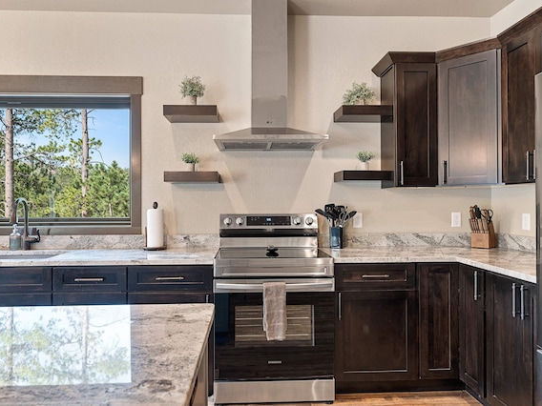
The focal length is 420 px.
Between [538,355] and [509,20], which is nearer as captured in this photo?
[538,355]

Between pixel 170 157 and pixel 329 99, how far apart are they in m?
1.33

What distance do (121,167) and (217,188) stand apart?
821mm

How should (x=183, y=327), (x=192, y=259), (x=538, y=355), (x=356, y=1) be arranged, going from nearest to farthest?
1. (x=183, y=327)
2. (x=538, y=355)
3. (x=192, y=259)
4. (x=356, y=1)

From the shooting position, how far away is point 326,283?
2573mm

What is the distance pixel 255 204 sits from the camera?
3253 millimetres

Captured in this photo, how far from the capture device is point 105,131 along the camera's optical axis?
3.37m

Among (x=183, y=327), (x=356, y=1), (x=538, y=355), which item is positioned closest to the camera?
(x=183, y=327)

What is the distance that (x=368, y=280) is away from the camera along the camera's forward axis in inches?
104

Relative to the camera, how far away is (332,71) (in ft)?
10.8

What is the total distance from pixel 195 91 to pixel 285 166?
886 mm

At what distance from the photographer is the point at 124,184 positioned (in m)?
3.36

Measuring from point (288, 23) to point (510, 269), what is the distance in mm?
2362

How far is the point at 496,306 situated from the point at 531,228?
0.91 meters

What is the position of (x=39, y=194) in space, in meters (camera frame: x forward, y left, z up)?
(3.31, 1.85, 0.07)

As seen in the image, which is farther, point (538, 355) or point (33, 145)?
point (33, 145)

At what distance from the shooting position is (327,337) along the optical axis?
2597 millimetres

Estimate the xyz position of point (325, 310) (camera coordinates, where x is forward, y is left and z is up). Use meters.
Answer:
(2.59, -0.34, -0.67)

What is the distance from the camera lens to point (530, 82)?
2.38 metres

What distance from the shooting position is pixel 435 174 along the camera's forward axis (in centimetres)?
294

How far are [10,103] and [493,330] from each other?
12.2ft

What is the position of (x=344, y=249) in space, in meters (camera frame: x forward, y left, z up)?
(3.10, -0.55, -0.34)

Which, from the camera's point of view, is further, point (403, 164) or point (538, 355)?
point (403, 164)
